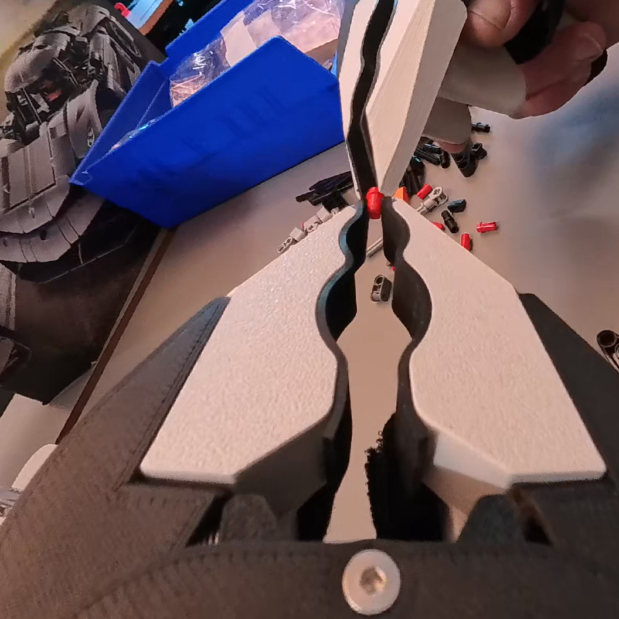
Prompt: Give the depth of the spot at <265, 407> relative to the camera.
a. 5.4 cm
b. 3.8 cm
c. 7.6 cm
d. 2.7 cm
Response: c. 7.6 cm

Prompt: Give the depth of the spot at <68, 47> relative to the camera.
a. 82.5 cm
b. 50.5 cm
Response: b. 50.5 cm

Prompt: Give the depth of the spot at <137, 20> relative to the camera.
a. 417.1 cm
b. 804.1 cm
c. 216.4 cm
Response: c. 216.4 cm

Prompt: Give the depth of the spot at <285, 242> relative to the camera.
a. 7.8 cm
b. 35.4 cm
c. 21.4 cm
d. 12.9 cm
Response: b. 35.4 cm

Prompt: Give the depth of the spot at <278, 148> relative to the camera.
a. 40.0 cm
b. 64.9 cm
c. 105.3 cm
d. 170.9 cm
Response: a. 40.0 cm

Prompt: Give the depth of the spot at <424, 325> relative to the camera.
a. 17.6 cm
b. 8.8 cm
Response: b. 8.8 cm

